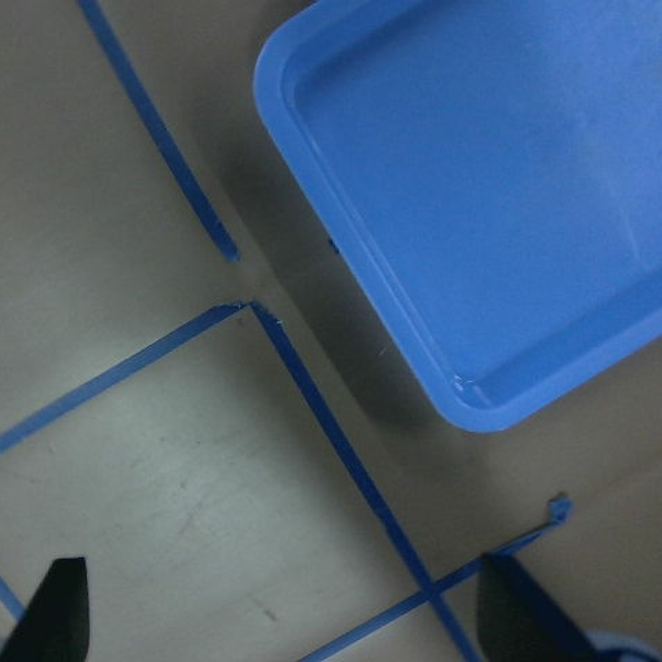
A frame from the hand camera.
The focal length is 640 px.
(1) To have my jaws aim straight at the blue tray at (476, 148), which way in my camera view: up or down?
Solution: up
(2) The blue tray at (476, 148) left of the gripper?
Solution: No.
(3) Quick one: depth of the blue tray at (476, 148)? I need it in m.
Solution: 0.357
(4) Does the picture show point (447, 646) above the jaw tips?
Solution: No.
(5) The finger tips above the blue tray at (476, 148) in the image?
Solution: No.
